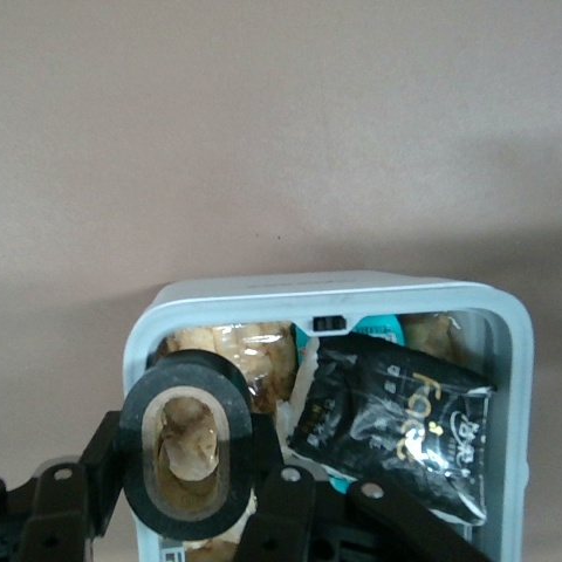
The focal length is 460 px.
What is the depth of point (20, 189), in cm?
26.1
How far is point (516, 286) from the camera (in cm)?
28.3
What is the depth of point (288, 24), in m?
0.259
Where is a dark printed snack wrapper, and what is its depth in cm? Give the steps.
Pixel: (391, 410)
Opposite edges: (308, 395), (483, 451)
Size in pixels = √((483 − 308)² + (451 − 395)²) = 184 px
Actual size ≈ 6.7 cm
Distance = focal length × actual size ÷ size in pixels = 460 × 6.7 ÷ 184 = 16.8 cm
